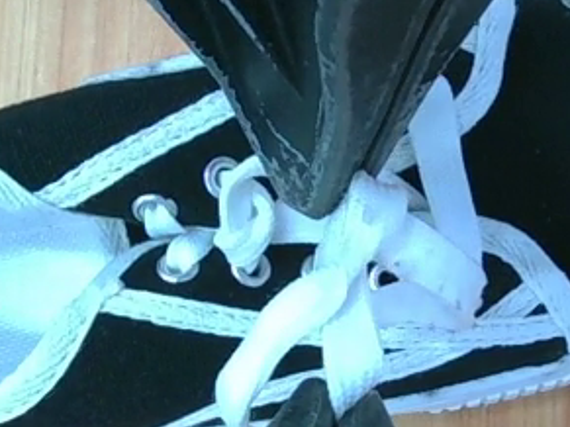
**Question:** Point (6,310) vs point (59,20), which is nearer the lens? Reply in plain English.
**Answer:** point (6,310)

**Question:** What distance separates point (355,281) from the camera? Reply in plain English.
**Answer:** It's roughly 131 mm from the lens.

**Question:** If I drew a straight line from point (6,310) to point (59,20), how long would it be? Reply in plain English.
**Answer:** Approximately 87 mm.

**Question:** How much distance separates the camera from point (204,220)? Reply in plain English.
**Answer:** Close to 175 mm.

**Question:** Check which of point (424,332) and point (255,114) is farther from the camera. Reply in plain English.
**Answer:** Farther: point (424,332)

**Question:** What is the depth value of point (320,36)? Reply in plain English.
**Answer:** Approximately 93 mm.

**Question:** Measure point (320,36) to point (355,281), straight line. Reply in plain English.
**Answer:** It's about 49 mm.

